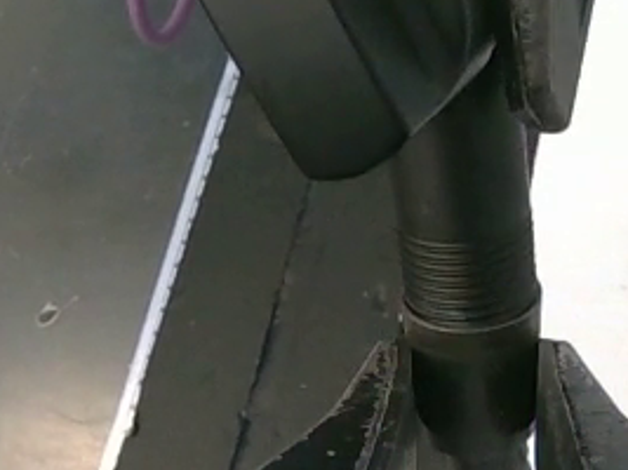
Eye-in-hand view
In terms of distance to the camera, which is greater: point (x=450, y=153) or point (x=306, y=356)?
point (x=306, y=356)
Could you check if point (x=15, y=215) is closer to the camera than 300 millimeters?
no
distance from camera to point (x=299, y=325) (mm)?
389 millimeters
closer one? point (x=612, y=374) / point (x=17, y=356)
point (x=612, y=374)
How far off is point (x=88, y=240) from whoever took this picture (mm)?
482 millimeters
